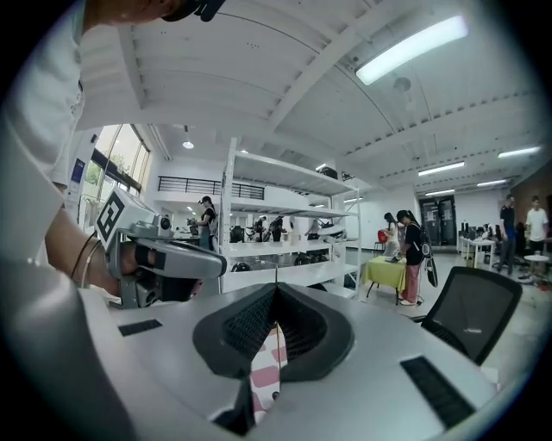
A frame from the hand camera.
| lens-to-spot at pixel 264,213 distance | 177cm |
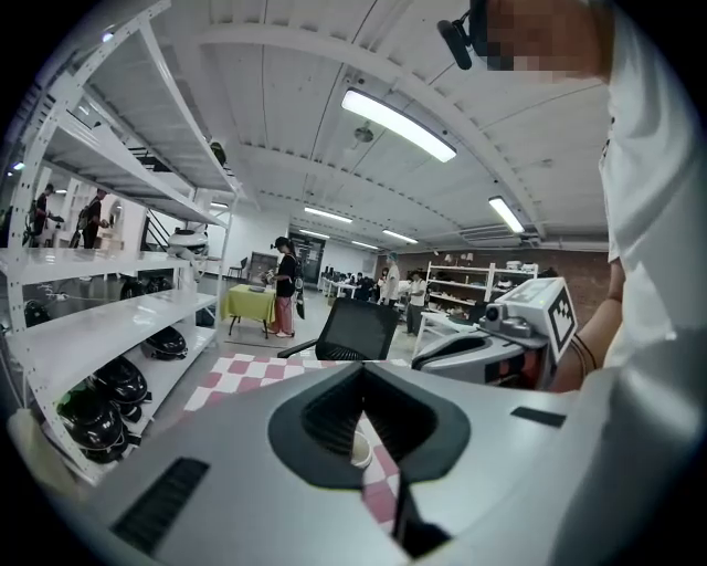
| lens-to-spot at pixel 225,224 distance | 156cm |
